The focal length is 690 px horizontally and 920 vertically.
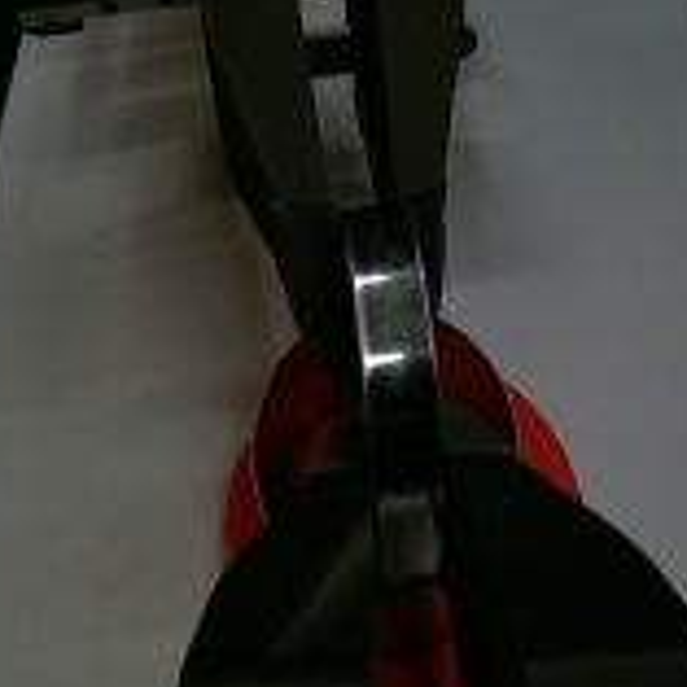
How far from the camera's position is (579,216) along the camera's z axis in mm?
216

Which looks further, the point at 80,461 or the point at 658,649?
the point at 80,461

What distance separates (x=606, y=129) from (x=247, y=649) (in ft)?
0.669

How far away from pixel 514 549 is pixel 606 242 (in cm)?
13.8

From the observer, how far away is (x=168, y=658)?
15.7cm

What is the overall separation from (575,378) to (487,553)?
105mm

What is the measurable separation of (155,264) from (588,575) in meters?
0.162

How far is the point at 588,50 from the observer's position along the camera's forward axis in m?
0.254

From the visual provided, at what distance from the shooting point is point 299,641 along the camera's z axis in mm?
78

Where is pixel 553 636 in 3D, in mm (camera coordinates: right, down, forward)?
(24, 25, 75)

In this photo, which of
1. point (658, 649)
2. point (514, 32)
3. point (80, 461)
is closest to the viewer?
point (658, 649)

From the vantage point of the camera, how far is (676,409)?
18.3 cm

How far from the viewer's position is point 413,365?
11.4 centimetres

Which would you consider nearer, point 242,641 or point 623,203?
point 242,641

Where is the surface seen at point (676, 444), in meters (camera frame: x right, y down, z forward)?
(0.088, 0.020, 0.178)

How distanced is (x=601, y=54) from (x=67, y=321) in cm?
19.7

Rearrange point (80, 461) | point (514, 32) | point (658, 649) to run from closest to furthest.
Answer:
point (658, 649)
point (80, 461)
point (514, 32)

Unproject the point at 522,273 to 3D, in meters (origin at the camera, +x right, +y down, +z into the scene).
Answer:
(0.054, -0.016, 0.206)

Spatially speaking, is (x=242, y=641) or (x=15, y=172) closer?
(x=242, y=641)

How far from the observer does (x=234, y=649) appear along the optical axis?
7.6 cm

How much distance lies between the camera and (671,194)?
220mm

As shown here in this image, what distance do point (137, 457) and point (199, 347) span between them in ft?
0.099

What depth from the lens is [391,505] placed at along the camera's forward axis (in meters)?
0.114
